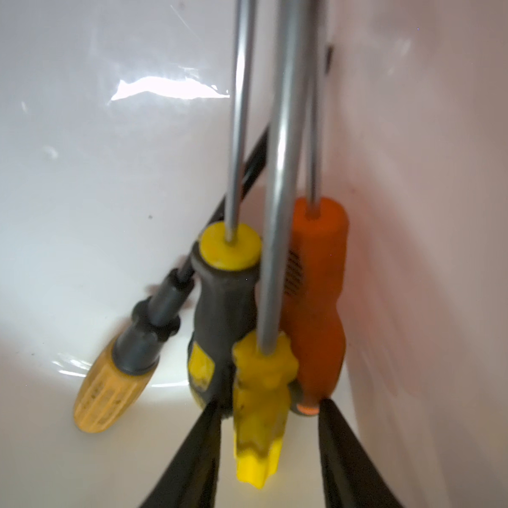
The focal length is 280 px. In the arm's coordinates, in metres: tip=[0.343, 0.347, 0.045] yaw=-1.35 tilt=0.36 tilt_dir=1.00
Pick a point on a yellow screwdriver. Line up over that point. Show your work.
Yellow screwdriver: pixel (262, 440)
Where the gripper would land: (277, 415)
Gap right in the image ≈ -0.002 m
Gap up in the image ≈ -0.001 m
Image right, in the arm's axes = (cos(yaw), sin(yaw)) = (cos(-1.35), sin(-1.35)) = (0.219, -0.976)
Image up, in the arm's axes = (-sin(yaw), cos(yaw)) = (0.976, 0.219)
Move = gap right × image right + gap up × image up = -0.002 × (0.219, -0.976) + (-0.001) × (0.976, 0.219) = (-0.001, 0.002) m
New position = tip + move = (0.343, 0.347) + (-0.001, 0.002) = (0.342, 0.349) m
Length of the move = √((-0.001)² + 0.002²) = 0.002 m
Lined up to begin with (within 0.02 m)? 0.002 < 0.02, so yes
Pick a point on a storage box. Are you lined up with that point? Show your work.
Storage box: pixel (12, 131)
Where the gripper would land: (277, 415)
Gap right in the image ≈ -0.088 m
Gap up in the image ≈ 0.086 m
Image right, in the arm's axes = (cos(yaw), sin(yaw)) = (cos(-1.35), sin(-1.35)) = (0.219, -0.976)
Image up, in the arm's axes = (-sin(yaw), cos(yaw)) = (0.976, 0.219)
Move = gap right × image right + gap up × image up = -0.088 × (0.219, -0.976) + 0.086 × (0.976, 0.219) = (0.065, 0.105) m
New position = tip + move = (0.343, 0.347) + (0.065, 0.105) = (0.408, 0.452) m
Length of the move = √(0.065² + 0.105²) = 0.123 m
Lined up (within 0.02 m)? 0.123 ≥ 0.02, so no
